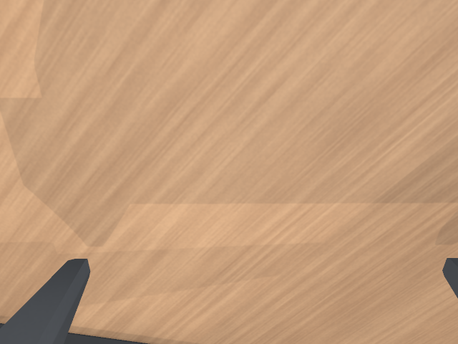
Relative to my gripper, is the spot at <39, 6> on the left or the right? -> left
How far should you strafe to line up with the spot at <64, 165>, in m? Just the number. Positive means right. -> -0.05
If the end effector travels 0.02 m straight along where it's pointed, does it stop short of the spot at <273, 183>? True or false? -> false
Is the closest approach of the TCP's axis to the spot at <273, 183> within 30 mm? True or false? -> true
